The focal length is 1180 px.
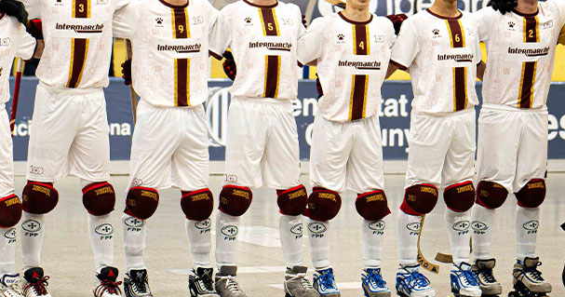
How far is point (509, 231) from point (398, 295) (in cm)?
399

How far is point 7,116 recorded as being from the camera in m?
7.01

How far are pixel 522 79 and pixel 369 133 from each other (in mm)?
1175

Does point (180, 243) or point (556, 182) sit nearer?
point (180, 243)

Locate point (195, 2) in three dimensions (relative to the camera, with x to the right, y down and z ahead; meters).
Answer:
(-0.54, -0.91, 7.37)

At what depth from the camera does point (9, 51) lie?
6.90 metres

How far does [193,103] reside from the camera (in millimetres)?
7225

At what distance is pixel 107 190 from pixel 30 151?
0.53 metres

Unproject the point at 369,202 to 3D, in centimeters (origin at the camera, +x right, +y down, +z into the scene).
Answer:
(54, 34, 755)

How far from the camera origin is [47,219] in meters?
11.7

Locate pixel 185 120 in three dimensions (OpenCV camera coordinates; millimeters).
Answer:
(-591, -170, 7204)

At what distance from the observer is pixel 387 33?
7647 millimetres

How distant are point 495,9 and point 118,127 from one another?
8138 millimetres

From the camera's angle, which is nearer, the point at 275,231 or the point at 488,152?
the point at 488,152

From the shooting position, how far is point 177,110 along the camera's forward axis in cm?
719

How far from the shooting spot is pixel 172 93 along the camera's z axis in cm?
719

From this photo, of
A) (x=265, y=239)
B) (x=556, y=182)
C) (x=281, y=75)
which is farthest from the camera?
(x=556, y=182)

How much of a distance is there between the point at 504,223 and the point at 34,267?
243 inches

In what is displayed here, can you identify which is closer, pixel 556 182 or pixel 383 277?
pixel 383 277

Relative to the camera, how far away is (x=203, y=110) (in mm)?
7426

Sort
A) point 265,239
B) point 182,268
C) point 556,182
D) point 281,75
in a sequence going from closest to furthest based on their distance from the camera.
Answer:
point 281,75 → point 182,268 → point 265,239 → point 556,182

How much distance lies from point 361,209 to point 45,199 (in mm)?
1996

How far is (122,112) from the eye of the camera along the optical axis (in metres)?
15.3
